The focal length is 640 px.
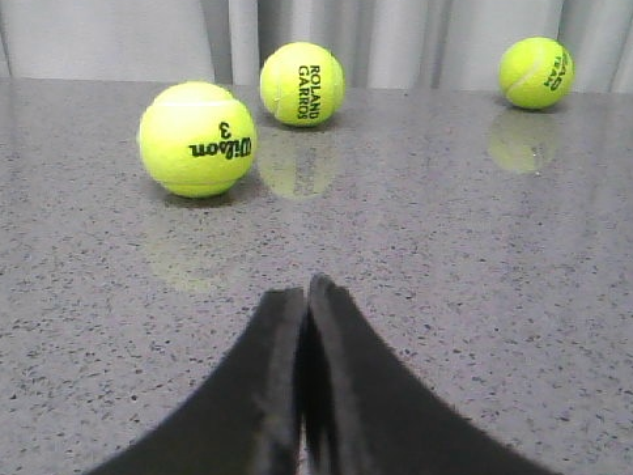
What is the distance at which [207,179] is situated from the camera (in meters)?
0.360

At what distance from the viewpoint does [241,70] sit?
2.107 ft

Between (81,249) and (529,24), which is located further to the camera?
(529,24)

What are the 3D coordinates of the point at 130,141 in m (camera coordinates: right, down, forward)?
(-0.139, -0.071, 0.471)

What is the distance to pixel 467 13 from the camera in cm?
63.8

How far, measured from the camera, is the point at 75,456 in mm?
209

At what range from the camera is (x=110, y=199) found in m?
0.378

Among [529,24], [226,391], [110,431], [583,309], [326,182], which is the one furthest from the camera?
[529,24]

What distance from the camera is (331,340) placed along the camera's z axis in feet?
0.321

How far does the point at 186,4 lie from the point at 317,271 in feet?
1.292

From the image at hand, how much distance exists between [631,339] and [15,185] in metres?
0.345

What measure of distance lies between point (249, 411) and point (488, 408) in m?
0.178

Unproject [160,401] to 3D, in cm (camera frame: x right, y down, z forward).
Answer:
(-5.5, 5.7, 23.3)

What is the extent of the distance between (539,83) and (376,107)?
147 mm

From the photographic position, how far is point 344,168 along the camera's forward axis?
446 mm

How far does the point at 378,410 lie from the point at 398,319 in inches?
8.18

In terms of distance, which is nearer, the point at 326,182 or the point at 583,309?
the point at 583,309

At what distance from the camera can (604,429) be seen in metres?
0.231

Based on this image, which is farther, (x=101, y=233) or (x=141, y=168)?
(x=141, y=168)

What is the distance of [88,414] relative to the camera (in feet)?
0.738

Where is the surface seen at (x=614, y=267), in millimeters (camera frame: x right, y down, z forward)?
(152, 15, 335)

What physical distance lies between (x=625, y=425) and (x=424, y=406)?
186 millimetres

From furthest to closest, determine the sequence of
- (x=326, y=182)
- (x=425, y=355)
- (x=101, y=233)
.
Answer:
(x=326, y=182), (x=101, y=233), (x=425, y=355)
